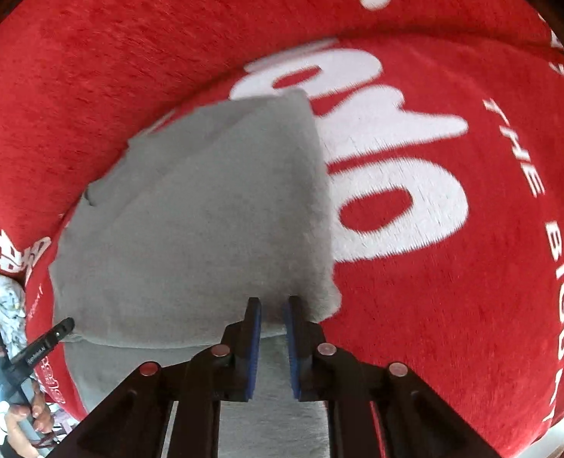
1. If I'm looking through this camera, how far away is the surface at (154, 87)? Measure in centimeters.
17
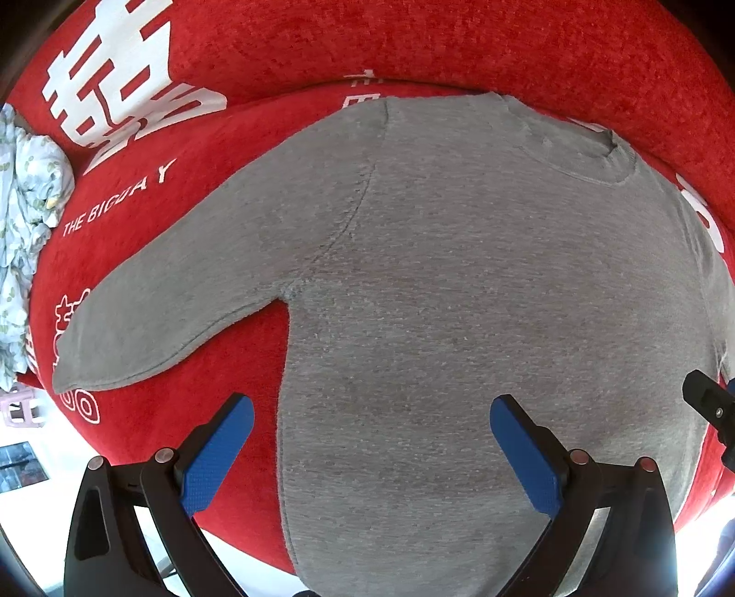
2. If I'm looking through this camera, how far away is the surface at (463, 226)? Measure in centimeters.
16
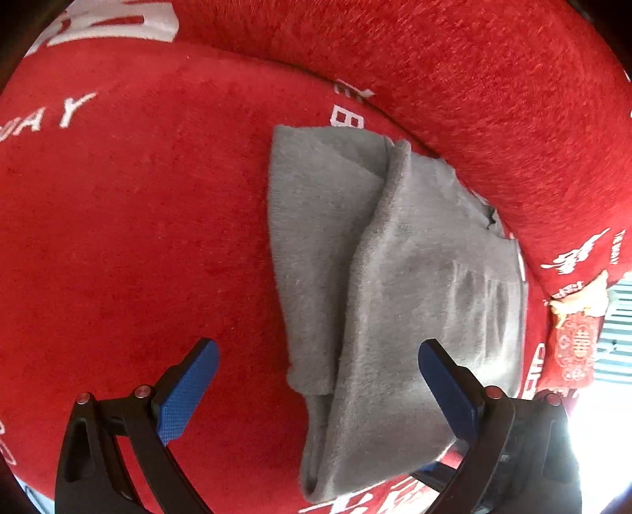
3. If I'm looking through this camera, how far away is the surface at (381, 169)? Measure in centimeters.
17
